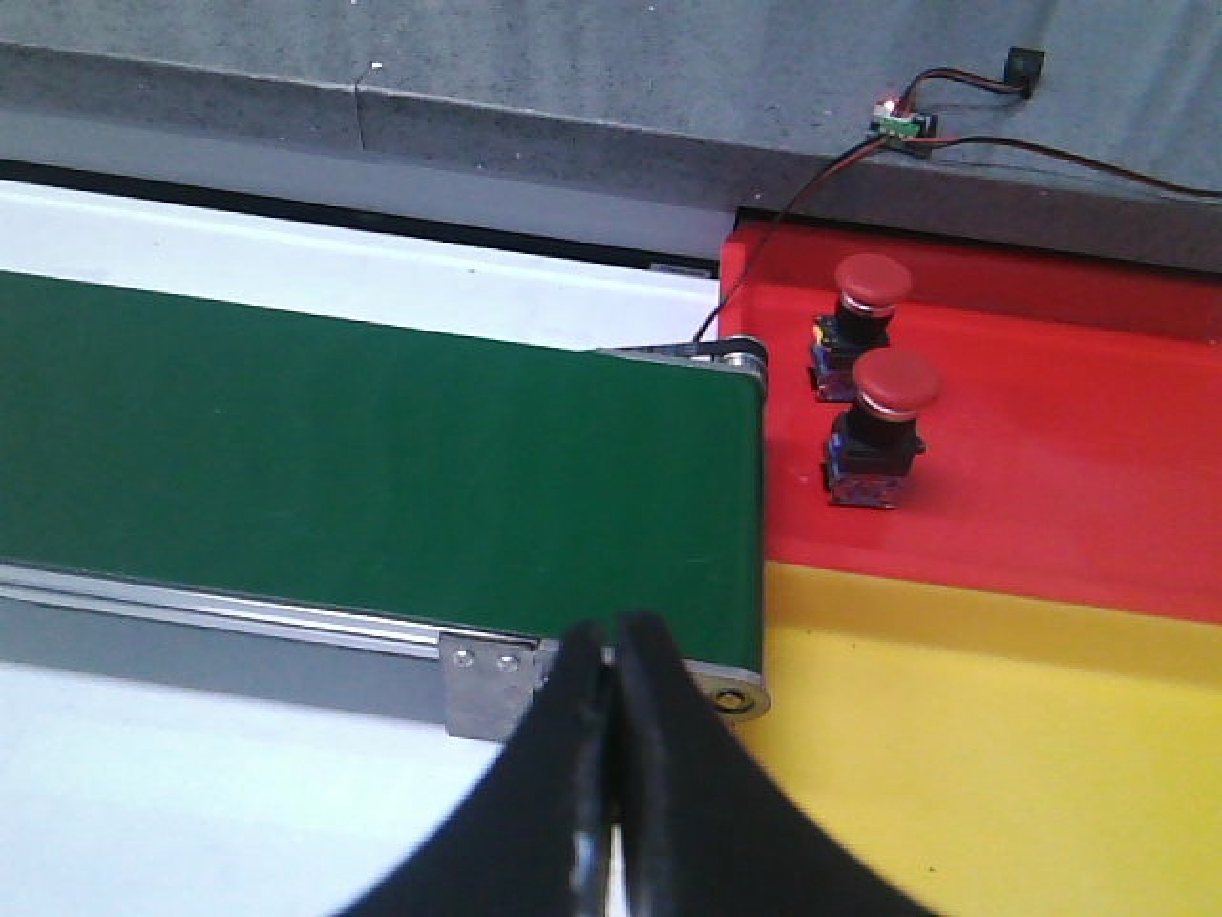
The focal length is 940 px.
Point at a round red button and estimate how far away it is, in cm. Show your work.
Pixel: (898, 381)
Edge pixels: (867, 353), (921, 407)
Apparent size = √((921 − 867)² + (407 − 353)²) = 76 px
Actual size ≈ 3.5 cm
Depth = focal length × actual size / apparent size = 940 × 3.5 / 76 = 43.3 cm
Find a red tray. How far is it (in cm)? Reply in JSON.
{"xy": [1066, 482], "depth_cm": 48.1}
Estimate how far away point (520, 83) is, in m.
0.539
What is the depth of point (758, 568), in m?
0.349
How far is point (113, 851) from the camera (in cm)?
32.9
